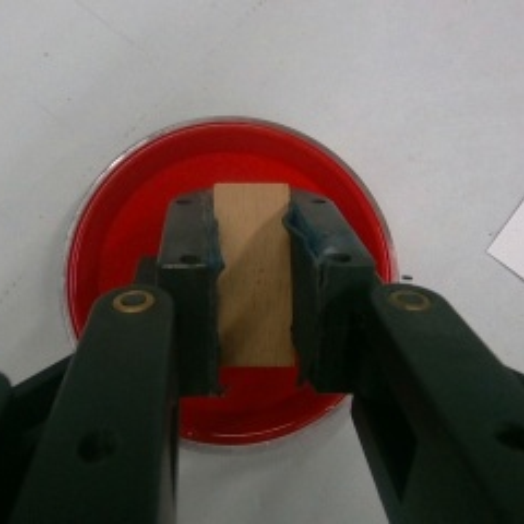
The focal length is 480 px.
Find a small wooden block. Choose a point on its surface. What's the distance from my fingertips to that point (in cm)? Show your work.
Where the fingertips would meet: at (243, 241), depth ≈ 10.8 cm
Small wooden block: at (249, 204), depth ≈ 10.0 cm
Ahead = object depth − fingertip depth = 10.0 − 10.8 = -0.8 cm
Right of the fingertips ≈ 0.1 cm
Down from the fingertips ≈ -0.8 cm
Distance = √(ahead² + right² + down²) = √((-0.8)² + 0.1² + (-0.8)²) = 1.1 cm
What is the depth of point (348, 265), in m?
0.081
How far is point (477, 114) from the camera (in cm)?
13.2
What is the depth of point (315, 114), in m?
0.131
